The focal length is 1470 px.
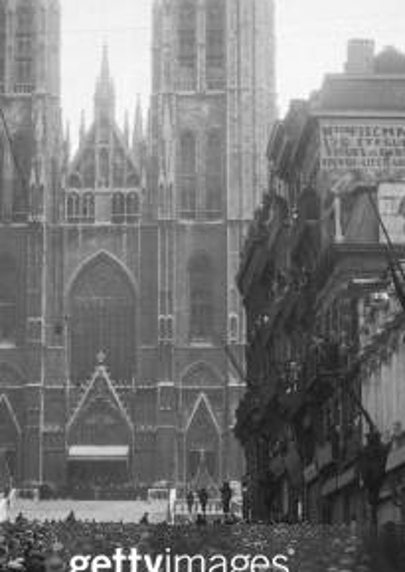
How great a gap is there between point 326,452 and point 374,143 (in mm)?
9384

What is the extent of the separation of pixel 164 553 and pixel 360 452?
26464 millimetres

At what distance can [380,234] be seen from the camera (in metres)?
40.8

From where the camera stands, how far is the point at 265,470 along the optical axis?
197 feet

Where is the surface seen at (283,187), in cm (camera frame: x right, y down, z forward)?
(306, -373, 5625)

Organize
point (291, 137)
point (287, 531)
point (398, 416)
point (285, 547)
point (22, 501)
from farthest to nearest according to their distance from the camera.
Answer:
point (22, 501) → point (291, 137) → point (398, 416) → point (287, 531) → point (285, 547)

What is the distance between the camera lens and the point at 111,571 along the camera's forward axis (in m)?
8.02

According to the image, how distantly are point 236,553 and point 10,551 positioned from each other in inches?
643

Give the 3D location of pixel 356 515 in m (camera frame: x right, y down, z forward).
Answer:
(4.19, 6.23, 39.88)

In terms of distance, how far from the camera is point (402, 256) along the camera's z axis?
1550 inches

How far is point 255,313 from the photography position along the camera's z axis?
66518 millimetres

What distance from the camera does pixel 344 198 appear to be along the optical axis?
42358mm

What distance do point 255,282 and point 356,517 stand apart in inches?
1022

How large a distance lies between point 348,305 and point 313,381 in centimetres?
336

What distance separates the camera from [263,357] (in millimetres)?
61928

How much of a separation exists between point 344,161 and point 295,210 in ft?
17.8

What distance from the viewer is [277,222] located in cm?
5690

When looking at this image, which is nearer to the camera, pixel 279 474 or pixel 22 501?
pixel 279 474

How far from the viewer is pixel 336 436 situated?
42.2 m

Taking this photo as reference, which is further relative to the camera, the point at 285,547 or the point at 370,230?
the point at 370,230

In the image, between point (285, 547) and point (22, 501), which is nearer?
point (285, 547)

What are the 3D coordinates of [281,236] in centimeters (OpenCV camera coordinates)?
(292, -182, 5486)

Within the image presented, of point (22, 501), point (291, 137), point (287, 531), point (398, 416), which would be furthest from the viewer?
point (22, 501)
